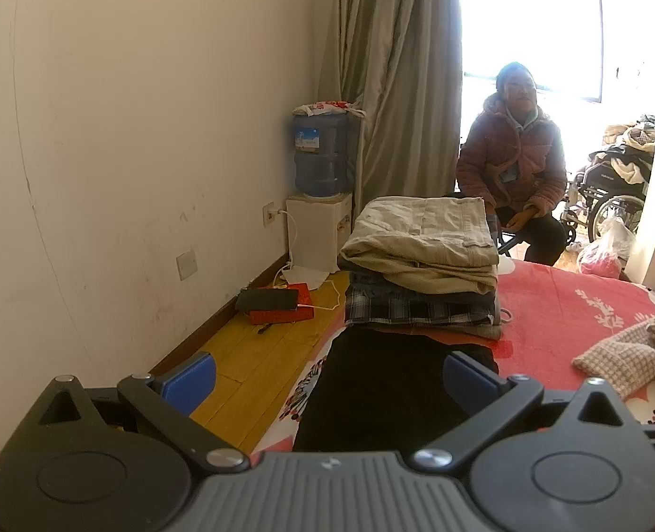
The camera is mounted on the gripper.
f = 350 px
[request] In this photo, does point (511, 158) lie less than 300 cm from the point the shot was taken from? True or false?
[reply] True
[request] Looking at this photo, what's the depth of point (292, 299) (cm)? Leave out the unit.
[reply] 141.3
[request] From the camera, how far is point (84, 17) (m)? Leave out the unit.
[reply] 0.579
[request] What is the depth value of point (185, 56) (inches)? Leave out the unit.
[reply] 38.3
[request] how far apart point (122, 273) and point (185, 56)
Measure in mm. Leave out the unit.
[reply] 736
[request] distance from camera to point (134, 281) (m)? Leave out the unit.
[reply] 0.974
